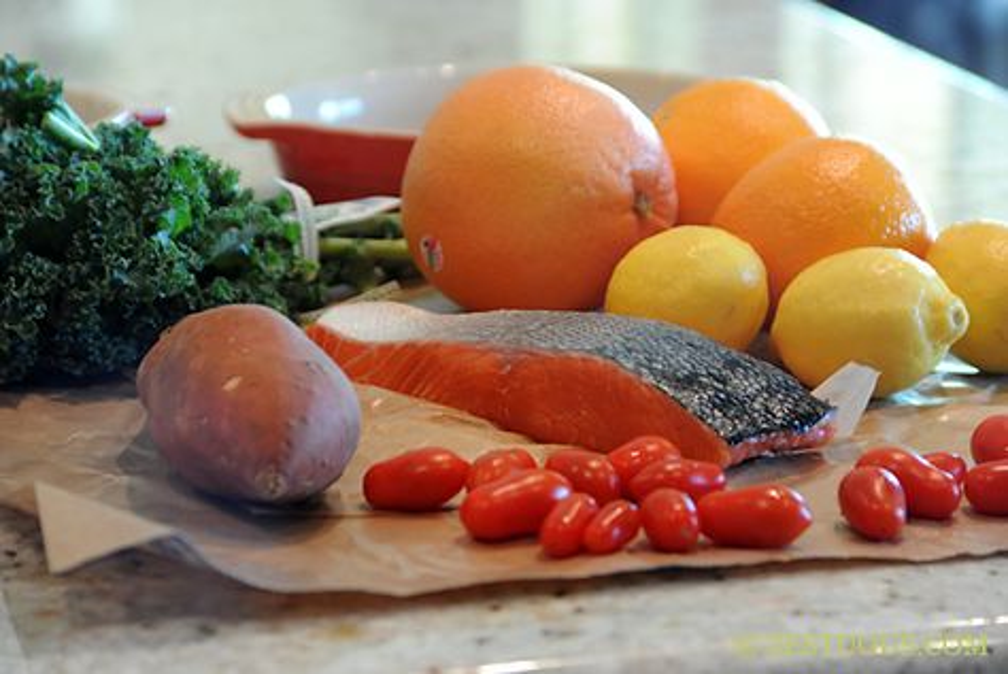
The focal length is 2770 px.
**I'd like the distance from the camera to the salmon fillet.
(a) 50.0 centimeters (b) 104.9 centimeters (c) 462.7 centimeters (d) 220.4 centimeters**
b

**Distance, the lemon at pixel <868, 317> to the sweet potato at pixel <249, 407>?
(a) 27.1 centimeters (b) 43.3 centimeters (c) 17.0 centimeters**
a

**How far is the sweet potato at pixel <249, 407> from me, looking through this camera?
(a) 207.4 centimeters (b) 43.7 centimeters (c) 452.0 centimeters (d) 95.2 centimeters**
d

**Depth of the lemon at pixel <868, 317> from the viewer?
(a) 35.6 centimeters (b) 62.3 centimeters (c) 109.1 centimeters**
c

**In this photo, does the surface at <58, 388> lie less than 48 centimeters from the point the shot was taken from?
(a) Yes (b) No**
b

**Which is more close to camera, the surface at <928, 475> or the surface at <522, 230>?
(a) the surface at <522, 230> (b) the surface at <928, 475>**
b

